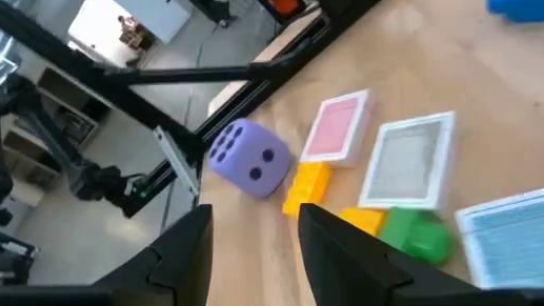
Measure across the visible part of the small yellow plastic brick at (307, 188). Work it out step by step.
Real span ≈ 3.5 cm
Edges: (292, 183), (322, 194)
Span in pixels = √((322 − 292)² + (194 − 183)²) = 32 px
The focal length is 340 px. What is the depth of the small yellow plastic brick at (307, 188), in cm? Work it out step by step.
Depth = focal length × real span ÷ span in pixels = 340 × 3.5 ÷ 32 = 37.2 cm
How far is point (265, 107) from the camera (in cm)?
58.8
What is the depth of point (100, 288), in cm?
3.6
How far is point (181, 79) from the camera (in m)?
0.582
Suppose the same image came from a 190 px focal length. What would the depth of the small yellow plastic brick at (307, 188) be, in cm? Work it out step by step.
Depth = focal length × real span ÷ span in pixels = 190 × 3.5 ÷ 32 = 20.8 cm
